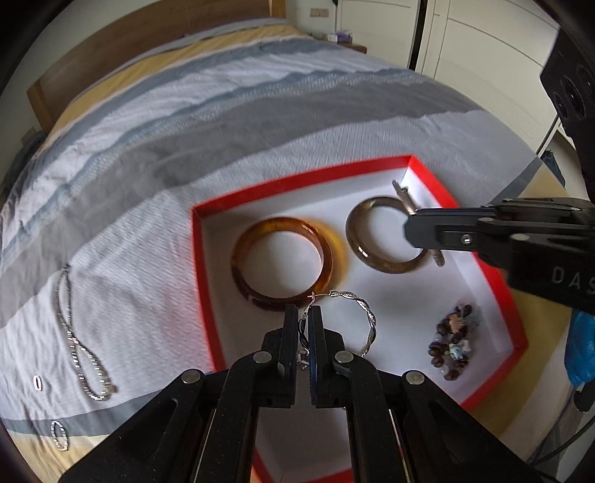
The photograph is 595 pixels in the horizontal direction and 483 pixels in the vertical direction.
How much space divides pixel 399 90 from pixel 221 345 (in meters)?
0.517

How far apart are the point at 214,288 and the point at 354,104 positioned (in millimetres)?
331

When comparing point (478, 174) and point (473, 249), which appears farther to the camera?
point (478, 174)

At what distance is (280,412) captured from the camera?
12.1 cm

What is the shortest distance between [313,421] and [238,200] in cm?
16.7

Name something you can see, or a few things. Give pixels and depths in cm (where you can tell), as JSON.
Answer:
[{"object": "bedspread", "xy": [148, 222], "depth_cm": 18.9}, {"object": "amber bangle", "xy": [288, 260]}, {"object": "silver chain", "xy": [80, 352]}, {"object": "bead bracelet", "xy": [453, 343]}, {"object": "red box", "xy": [514, 323]}, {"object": "olive bangle", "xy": [383, 237]}]

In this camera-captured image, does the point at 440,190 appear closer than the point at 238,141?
Yes

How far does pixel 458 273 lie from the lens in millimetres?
169

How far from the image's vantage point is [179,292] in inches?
6.26

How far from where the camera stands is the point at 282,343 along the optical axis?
8.8cm

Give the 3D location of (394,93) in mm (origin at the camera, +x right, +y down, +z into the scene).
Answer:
(179, -312, 341)

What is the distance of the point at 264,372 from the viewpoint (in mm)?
74

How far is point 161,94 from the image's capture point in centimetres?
40.7

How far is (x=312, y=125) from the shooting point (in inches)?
10.30

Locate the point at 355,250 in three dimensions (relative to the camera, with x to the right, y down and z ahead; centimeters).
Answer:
(4.2, -0.2, 17.7)

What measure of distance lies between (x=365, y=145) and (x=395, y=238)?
0.411 ft

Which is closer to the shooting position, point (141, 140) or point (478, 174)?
point (478, 174)

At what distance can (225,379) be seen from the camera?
7.0 cm
